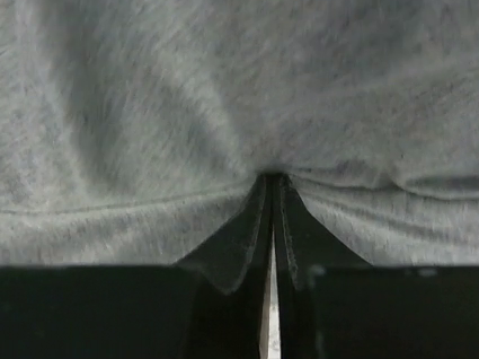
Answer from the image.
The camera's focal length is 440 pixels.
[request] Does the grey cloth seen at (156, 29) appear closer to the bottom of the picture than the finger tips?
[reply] no
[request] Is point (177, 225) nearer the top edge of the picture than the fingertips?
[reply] no
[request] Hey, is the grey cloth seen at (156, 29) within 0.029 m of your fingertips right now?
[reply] no
